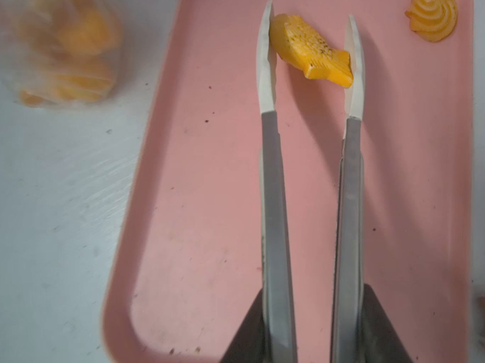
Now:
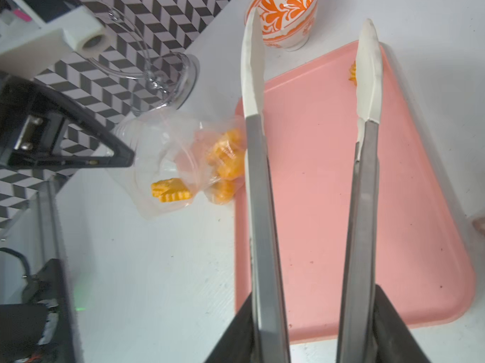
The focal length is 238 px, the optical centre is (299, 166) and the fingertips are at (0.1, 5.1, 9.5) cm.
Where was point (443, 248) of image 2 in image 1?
[436, 311]
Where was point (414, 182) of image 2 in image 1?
[435, 216]
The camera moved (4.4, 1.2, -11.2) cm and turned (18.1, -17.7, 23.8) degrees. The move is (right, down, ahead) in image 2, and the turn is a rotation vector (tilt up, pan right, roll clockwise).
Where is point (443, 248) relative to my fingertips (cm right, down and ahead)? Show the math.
In image 1: (436, 311)
Lens distortion: small
Without the rotation = (436, 311) rotated by (-18.1, 17.7, -23.8) degrees = (754, 385)
Parallax in x = 754 − 443 = 311 px
Pixels from centre = 754 − 299 = 455 px
Depth = (focal length × move right − pixels from centre × move ahead) ÷ parallax = (238 × 4.4 − 455 × (-11.2)) ÷ 311 = (1047.2 − (-5096)) ÷ 311 = 6143.2 ÷ 311 = 19.8 cm
Right of the camera ≈ 11.8 cm
Down from the camera ≈ 6.4 cm
From the fingertips = (right, down, depth) − fingertips = (11.8, 6.4, 19.8) − (0.1, 5.1, 9.5) = (11.7, 1.3, 10.3) cm
Between the fingers? no
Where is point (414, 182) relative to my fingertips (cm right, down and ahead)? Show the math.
In image 1: (435, 216)
Lens distortion: small
Without the rotation = (435, 216) rotated by (-18.1, 17.7, -23.8) degrees = (613, 223)
Parallax in x = 613 − 414 = 199 px
Pixels from centre = 613 − 299 = 314 px
Depth = (focal length × move right − pixels from centre × move ahead) ÷ parallax = (238 × 4.4 − 314 × (-11.2)) ÷ 199 = (1047.2 − (-3516.8)) ÷ 199 = 4564 ÷ 199 = 22.9 cm
Right of the camera = (x − centre x) × depth ÷ focal length = (414 − 299) × 22.9 ÷ 238 = 11.1 cm
Down from the camera = (y − centre y) × depth ÷ focal length = (182 − 166) × 22.9 ÷ 238 = 1.5 cm
From the fingertips = (right, down, depth) − fingertips = (11.1, 1.5, 22.9) − (0.1, 5.1, 9.5) = (11.0, -3.6, 13.4) cm
Between the fingers? no
